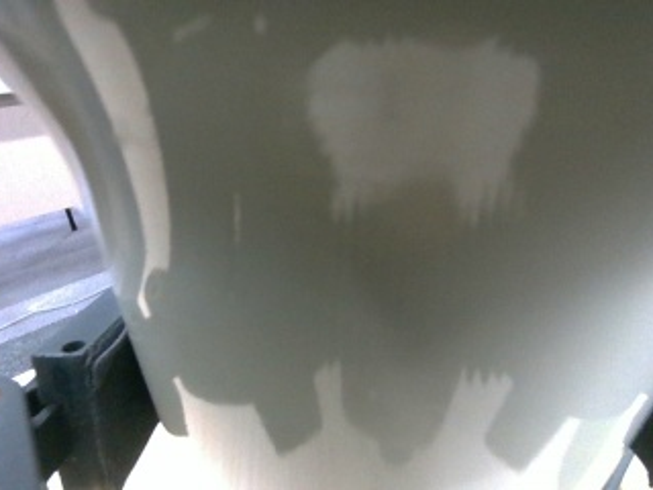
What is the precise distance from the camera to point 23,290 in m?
1.614

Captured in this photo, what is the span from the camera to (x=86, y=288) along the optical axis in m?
1.622

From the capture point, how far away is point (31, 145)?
128.2 cm

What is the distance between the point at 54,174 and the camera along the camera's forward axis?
1342 mm

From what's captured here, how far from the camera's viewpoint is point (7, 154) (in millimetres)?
1255

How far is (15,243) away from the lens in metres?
1.923

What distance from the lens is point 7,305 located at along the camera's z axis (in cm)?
154.1
